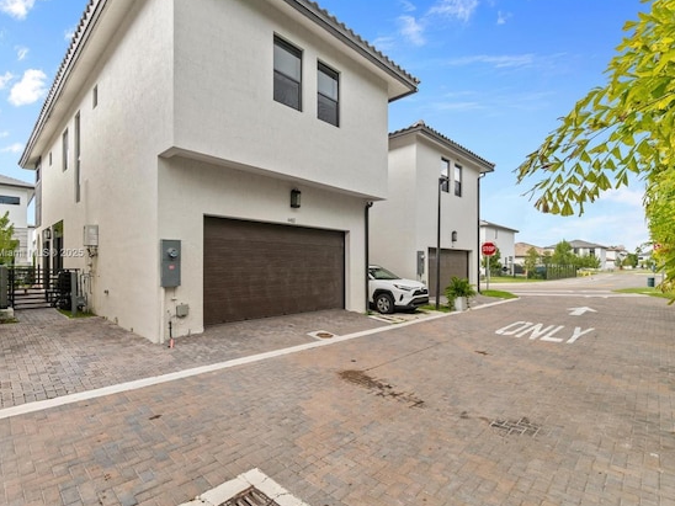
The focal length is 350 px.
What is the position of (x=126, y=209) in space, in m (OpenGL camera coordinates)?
(-5.10, 1.04, -8.23)

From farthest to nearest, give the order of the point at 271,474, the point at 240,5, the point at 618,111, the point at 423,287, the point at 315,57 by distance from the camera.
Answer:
the point at 423,287, the point at 315,57, the point at 240,5, the point at 271,474, the point at 618,111

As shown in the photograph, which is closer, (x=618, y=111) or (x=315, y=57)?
(x=618, y=111)

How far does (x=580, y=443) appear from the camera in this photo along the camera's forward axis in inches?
144

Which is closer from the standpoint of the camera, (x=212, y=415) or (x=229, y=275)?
(x=212, y=415)

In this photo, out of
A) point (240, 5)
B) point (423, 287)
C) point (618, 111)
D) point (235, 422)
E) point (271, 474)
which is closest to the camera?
point (618, 111)

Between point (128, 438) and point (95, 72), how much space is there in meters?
11.1

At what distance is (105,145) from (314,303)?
7.35 metres

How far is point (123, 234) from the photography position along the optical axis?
328 inches

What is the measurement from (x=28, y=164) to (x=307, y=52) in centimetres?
1921

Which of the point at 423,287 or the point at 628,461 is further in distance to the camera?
the point at 423,287

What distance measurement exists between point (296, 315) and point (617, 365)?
6.97 m

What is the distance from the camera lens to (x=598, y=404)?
4735 millimetres

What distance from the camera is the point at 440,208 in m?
15.8

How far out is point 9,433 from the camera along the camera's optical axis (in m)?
3.34

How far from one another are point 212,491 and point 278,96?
326 inches

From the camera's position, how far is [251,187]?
8468 mm

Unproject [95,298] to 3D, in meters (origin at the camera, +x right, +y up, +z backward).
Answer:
(-7.13, -1.34, -9.98)

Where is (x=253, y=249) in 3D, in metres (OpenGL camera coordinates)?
(-2.15, 0.10, -8.79)

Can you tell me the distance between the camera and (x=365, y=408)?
436cm

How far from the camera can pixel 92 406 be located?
13.2 feet

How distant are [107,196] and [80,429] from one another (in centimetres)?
759

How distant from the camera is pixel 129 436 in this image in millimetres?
3418
